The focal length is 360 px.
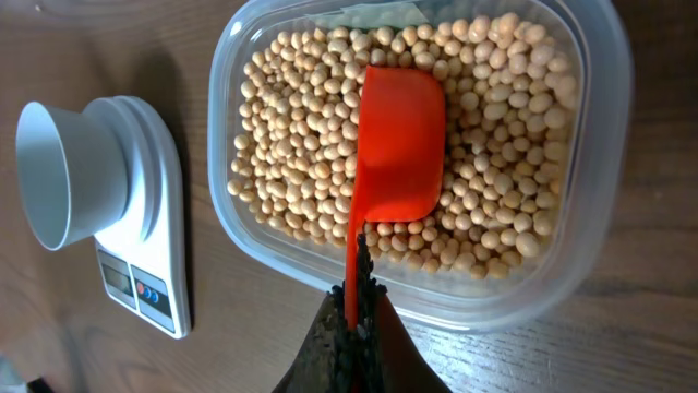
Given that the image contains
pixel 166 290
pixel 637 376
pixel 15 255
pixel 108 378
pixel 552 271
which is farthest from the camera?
pixel 15 255

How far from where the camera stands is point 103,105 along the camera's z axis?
310mm

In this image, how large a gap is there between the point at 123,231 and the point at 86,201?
0.187 ft

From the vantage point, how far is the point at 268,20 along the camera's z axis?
0.494ft

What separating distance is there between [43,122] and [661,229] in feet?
1.38

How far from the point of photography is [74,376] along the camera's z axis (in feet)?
1.80

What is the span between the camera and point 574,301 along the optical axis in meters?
0.15

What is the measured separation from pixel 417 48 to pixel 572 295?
0.13 meters

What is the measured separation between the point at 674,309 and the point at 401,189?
120 millimetres

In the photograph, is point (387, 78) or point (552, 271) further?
point (387, 78)

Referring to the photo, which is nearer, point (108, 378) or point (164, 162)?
point (164, 162)

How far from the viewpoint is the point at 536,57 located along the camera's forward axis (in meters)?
0.11

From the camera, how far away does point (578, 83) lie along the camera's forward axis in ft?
0.33

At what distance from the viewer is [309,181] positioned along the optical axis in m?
0.16

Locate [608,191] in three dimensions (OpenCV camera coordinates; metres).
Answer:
(0.067, -0.001, 0.089)

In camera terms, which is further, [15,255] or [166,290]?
[15,255]

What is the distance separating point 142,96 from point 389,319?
0.36 m

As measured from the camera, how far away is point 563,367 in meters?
0.16

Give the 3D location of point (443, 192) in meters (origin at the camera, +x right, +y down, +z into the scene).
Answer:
(0.037, -0.001, 0.134)

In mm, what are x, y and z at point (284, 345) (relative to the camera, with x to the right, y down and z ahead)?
(-46, 114, 267)

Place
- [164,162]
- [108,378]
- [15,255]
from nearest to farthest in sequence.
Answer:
[164,162] < [108,378] < [15,255]

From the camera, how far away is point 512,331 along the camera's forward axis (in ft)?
0.56

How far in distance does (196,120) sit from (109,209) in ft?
0.33
